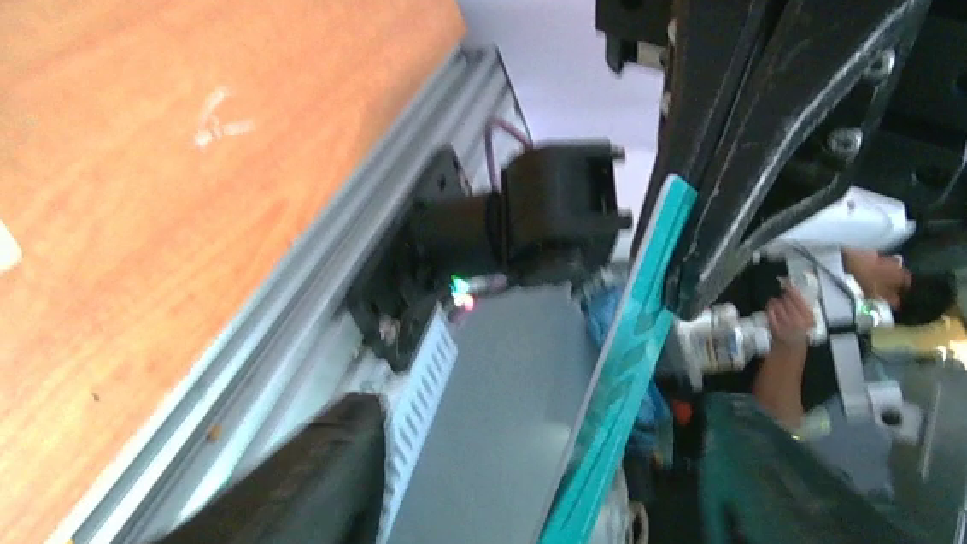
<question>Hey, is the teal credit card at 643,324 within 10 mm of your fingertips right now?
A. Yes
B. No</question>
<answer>B. No</answer>
